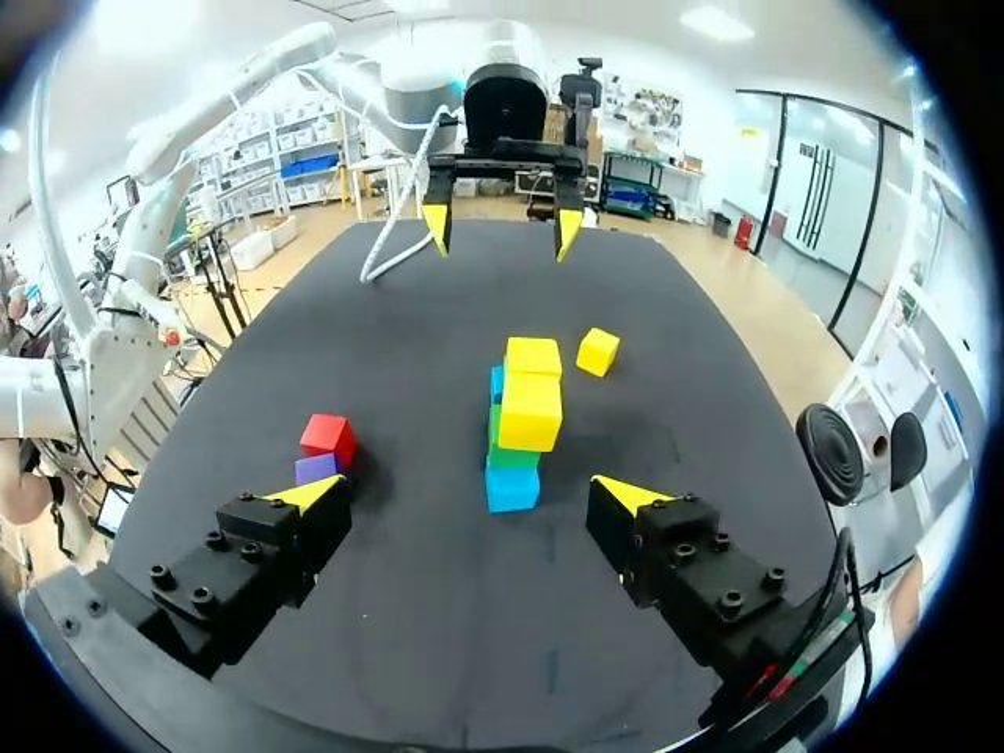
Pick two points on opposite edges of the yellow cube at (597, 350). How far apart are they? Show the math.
Real span ~ 4.1 cm
Edge pixels: (587, 371), (606, 333)
Span in the image = sqrt((606 - 587)**2 + (371 - 333)**2) = 42 px
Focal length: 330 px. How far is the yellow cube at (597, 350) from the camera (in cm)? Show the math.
Distance = focal length * real span / span in the image = 330 * 4.1 / 42 = 32.2 cm
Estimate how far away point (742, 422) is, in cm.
25.5
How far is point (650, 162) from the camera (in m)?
3.10
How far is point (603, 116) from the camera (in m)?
3.12
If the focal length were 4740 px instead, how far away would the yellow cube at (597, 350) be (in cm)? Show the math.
Distance = focal length * real span / span in the image = 4740 * 4.1 / 42 = 462.7 cm
